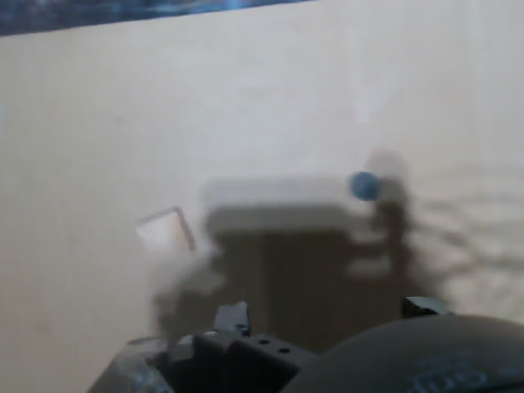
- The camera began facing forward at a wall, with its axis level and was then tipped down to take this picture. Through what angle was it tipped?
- 84 degrees
